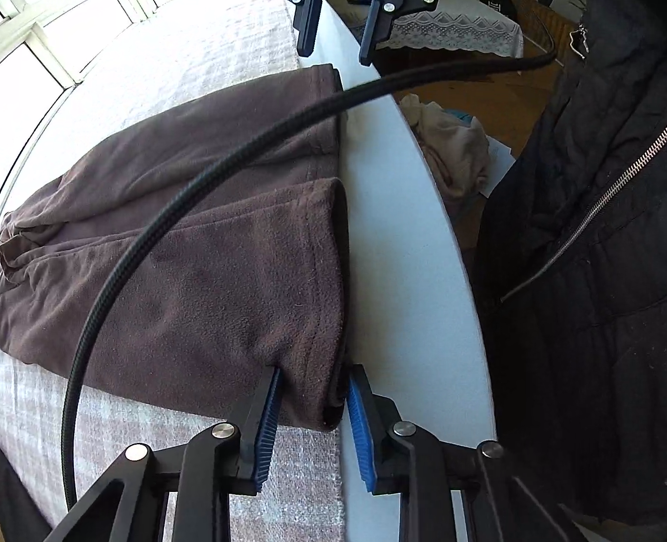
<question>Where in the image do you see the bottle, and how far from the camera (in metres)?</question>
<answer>I can't spot any bottle.</answer>
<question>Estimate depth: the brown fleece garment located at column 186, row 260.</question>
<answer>~0.140 metres.</answer>
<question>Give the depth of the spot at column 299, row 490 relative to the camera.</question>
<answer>~0.107 metres.</answer>
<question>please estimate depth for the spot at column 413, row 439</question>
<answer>~0.071 metres.</answer>
